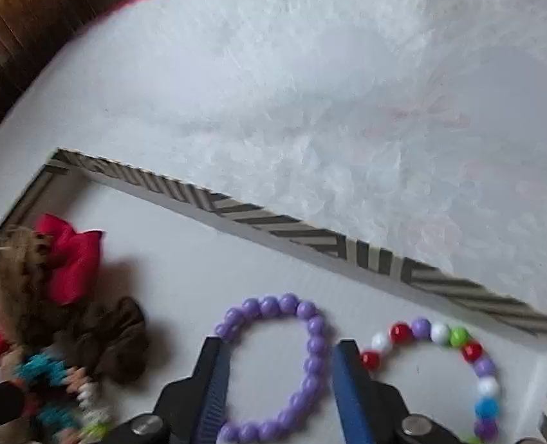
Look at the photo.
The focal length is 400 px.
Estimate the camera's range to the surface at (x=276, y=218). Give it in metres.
Close to 0.18 m.
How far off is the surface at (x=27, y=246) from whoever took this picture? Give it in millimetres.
Depth: 196 mm.
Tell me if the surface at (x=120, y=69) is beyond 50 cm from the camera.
Nope.
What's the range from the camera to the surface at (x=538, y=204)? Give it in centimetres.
18 cm, roughly.
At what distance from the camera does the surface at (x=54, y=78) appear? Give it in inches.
Roughly 15 in from the viewpoint.
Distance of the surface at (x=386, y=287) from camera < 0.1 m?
Nope.
